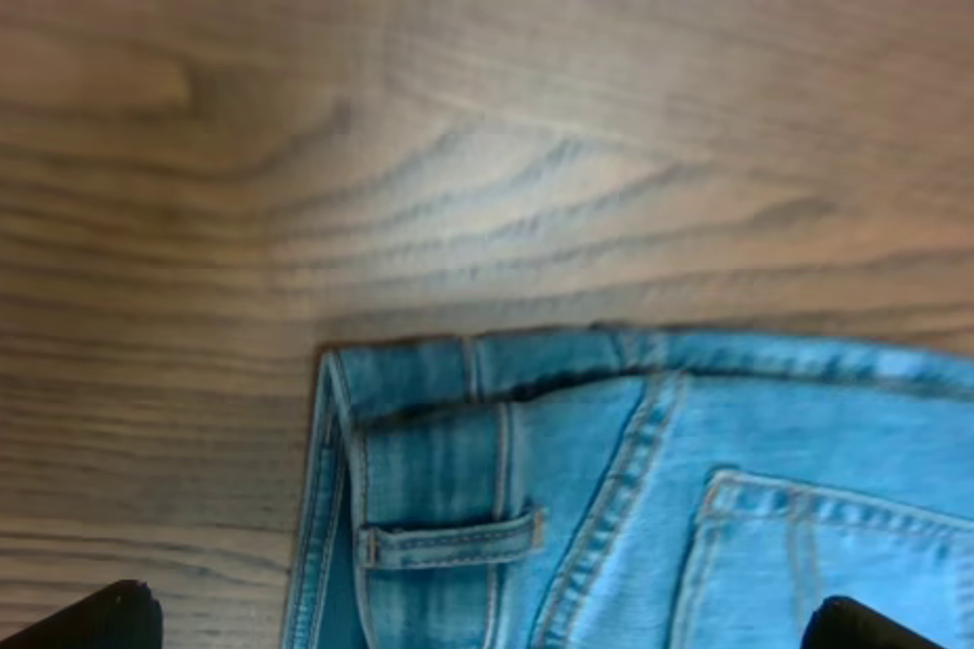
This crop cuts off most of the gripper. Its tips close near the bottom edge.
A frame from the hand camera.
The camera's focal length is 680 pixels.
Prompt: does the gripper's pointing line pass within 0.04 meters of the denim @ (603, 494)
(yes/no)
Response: No.

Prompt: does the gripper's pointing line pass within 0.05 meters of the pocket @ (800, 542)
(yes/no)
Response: No.

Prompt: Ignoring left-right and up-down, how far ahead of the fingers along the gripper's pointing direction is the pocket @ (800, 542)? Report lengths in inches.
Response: 3.9 inches.

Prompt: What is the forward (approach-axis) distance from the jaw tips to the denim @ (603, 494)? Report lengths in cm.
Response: Roughly 8.4 centimeters ahead of the tips.

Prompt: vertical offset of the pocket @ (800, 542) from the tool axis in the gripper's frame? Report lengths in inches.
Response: Move 2.7 inches down.

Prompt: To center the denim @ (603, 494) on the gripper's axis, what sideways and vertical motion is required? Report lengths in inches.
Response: The gripper should go 1.3 inches right and 1.5 inches down.

